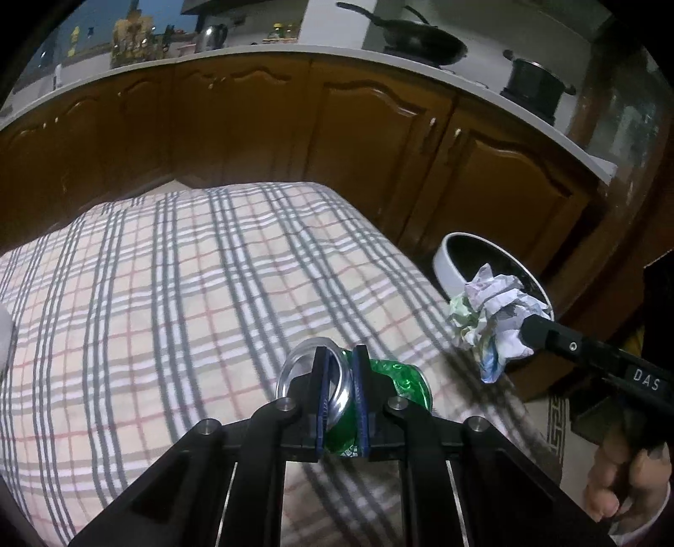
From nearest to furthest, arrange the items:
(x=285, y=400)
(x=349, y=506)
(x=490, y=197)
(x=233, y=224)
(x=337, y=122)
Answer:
(x=285, y=400)
(x=349, y=506)
(x=233, y=224)
(x=490, y=197)
(x=337, y=122)

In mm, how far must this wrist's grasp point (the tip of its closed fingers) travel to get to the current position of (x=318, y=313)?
93

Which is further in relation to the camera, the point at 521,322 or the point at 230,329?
the point at 230,329

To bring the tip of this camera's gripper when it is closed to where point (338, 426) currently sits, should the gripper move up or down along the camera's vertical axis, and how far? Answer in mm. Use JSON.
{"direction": "down", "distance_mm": 27}

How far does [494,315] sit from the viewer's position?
0.155m

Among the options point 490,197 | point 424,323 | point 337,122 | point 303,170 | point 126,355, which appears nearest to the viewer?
point 126,355

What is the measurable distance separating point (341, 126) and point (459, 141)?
0.360 meters

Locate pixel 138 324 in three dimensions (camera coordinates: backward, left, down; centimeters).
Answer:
(-17.4, 17.3, 3.3)

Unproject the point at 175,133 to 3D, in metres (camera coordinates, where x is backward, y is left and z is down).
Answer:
(-0.925, 0.800, -0.734)

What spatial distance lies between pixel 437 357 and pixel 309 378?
0.144 metres

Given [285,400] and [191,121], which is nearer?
[285,400]

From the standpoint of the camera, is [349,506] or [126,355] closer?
[349,506]

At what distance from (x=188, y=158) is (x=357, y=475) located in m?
1.490

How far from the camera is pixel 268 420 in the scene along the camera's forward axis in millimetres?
71

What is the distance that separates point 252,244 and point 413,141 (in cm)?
54.6

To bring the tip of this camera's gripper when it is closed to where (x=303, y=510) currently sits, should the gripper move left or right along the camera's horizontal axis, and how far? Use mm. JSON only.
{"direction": "left", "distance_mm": 22}

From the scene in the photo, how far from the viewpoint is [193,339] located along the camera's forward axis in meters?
0.180

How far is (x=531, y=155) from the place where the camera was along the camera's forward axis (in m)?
0.432

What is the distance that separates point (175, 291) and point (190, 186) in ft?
4.552

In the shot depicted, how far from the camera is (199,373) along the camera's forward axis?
0.534 feet

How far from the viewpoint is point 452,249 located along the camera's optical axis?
34.9 centimetres

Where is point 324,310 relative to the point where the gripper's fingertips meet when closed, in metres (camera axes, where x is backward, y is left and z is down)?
(-0.094, 0.015, -0.014)

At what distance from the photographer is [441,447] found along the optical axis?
0.195 ft

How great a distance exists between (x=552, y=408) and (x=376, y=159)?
1.219 metres

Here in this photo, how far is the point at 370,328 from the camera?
0.217m

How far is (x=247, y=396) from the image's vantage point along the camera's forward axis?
0.160m

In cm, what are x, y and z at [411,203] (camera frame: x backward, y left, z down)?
(-69.4, -19.4, -23.1)
